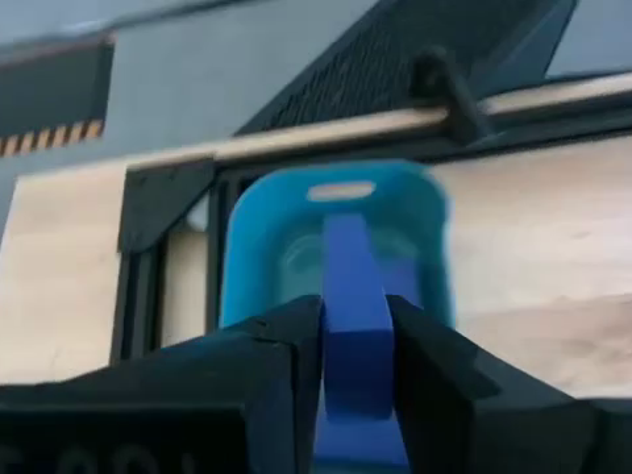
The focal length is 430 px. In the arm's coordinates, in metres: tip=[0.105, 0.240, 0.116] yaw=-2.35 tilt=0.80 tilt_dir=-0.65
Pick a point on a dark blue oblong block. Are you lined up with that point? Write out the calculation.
Dark blue oblong block: at (350, 310)
Going straight down, the gripper lands at: (351, 315)
Offset right in the image ≈ 0.000 m
Offset up in the image ≈ -0.004 m
Image right, in the arm's axes = (cos(yaw), sin(yaw)) = (cos(-2.35), sin(-2.35)) = (-0.703, -0.711)
Image up, in the arm's axes = (-sin(yaw), cos(yaw)) = (0.711, -0.703)
Move = offset right · image right + offset up · image up = 0.000 · (-0.703, -0.711) + (-0.004) · (0.711, -0.703) = (-0.003, 0.003) m
Goal = tip + move = (0.105, 0.240) + (-0.003, 0.003) = (0.102, 0.243) m
Length of the move = √((-0.003)² + 0.003²) = 0.004 m
Lined up (within 0.02 m)? 0.004 < 0.02, so yes
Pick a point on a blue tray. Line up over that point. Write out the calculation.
Blue tray: at (262, 237)
Going straight down, the gripper lands at: (351, 315)
Offset right in the image ≈ -0.050 m
Offset up in the image ≈ 0.070 m
Image right, in the arm's axes = (cos(yaw), sin(yaw)) = (cos(-2.35), sin(-2.35)) = (-0.703, -0.711)
Image up, in the arm's axes = (-sin(yaw), cos(yaw)) = (0.711, -0.703)
Move = offset right · image right + offset up · image up = -0.050 · (-0.703, -0.711) + 0.070 · (0.711, -0.703) = (0.085, -0.014) m
Goal = tip + move = (0.105, 0.240) + (0.085, -0.014) = (0.190, 0.226) m
Length of the move = √(0.085² + (-0.014)²) = 0.086 m
Lined up already (within 0.02 m)? 0.086 ≥ 0.02, so no
